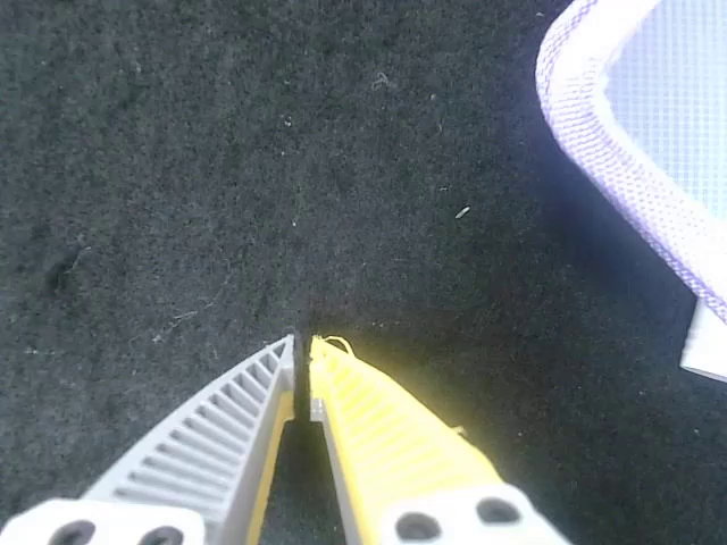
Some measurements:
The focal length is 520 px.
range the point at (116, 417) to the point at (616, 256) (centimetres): 14.1
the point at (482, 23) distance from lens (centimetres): 14.1
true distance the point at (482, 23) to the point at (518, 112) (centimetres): 2.6
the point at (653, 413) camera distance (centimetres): 13.8
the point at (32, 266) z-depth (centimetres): 14.0
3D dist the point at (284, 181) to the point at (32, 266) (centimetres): 7.1
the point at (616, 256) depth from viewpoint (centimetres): 14.0
